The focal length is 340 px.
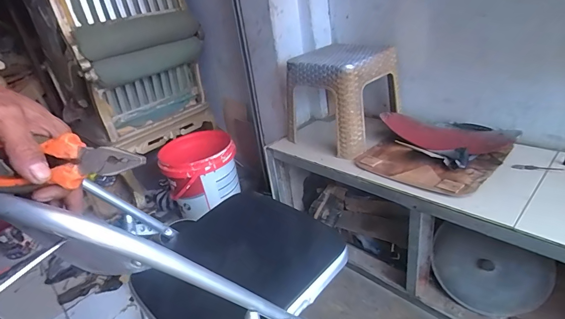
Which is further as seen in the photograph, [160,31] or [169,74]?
[169,74]

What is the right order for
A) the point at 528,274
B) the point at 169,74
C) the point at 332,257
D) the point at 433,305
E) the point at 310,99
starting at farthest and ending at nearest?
the point at 169,74 > the point at 310,99 > the point at 433,305 > the point at 528,274 > the point at 332,257

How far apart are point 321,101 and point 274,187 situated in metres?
0.39

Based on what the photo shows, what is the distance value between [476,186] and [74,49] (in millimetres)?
1402

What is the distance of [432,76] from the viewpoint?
118.3 centimetres

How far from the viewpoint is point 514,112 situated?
1.05 metres

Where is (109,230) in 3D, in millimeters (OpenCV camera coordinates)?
(-161, 66, 314)

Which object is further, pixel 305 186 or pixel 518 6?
pixel 305 186

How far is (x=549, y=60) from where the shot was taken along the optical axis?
922mm

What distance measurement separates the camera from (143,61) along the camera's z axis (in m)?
1.48

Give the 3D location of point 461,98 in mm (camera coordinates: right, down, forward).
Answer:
(605, -204, 1139)

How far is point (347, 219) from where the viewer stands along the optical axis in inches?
49.48

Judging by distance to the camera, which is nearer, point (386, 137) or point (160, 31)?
point (386, 137)

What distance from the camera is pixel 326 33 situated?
4.251ft

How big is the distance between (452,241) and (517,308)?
216mm

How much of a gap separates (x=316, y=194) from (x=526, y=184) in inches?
28.56

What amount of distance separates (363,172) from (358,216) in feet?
0.99

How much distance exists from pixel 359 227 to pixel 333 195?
5.95 inches

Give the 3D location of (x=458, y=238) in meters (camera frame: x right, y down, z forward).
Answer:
(0.492, 0.218, 0.939)

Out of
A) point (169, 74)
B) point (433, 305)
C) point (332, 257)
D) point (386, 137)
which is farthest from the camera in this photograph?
point (169, 74)

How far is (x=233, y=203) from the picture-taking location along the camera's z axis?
0.87 metres

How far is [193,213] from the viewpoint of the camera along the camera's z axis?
1.38 m

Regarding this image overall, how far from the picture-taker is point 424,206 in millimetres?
862
